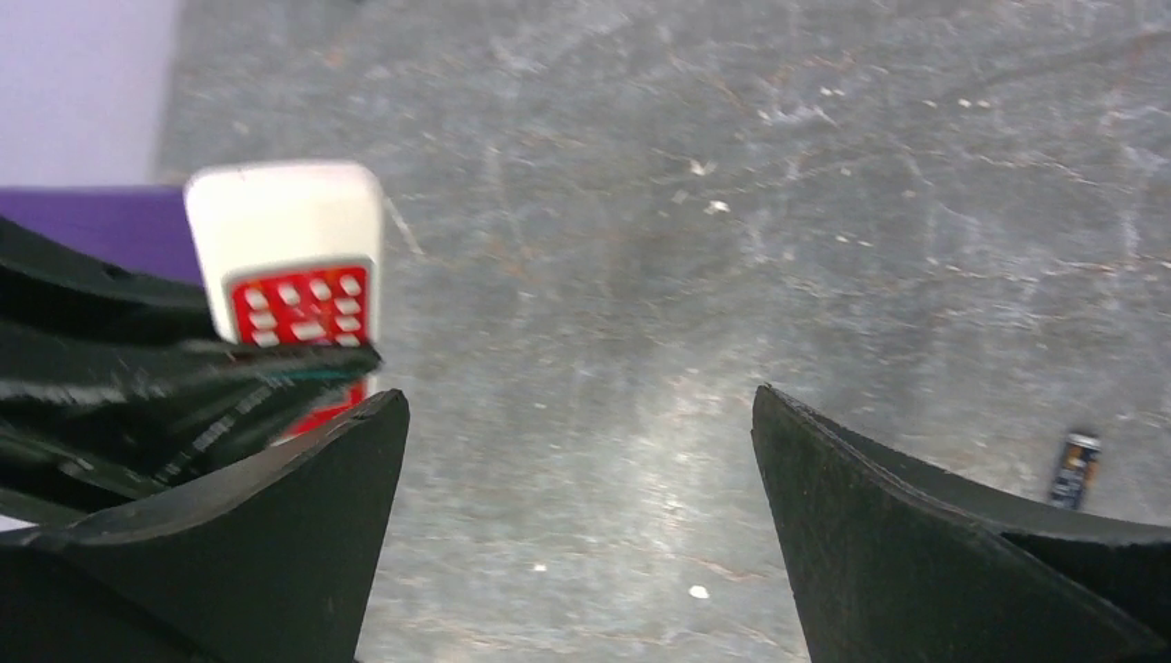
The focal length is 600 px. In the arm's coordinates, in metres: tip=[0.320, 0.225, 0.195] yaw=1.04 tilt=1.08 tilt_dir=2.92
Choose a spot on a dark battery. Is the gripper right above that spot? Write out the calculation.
Dark battery: pixel (1075, 473)
Where the gripper would land: (753, 400)
Error right in the picture ≈ 0.127 m
Error up in the picture ≈ -0.030 m
Picture right, in the arm's axes = (cos(yaw), sin(yaw)) = (cos(1.04), sin(1.04)) = (0.506, 0.862)
Picture up, in the arm's axes = (-sin(yaw), cos(yaw)) = (-0.862, 0.506)
Move = error right * picture right + error up * picture up = 0.127 * (0.506, 0.862) + (-0.030) * (-0.862, 0.506) = (0.090, 0.094) m
Goal = tip + move = (0.320, 0.225) + (0.090, 0.094) = (0.410, 0.319) m
Distance to move = sqrt(0.090^2 + 0.094^2) = 0.130 m
Lined up (within 0.02 m)? 0.130 >= 0.02, so no
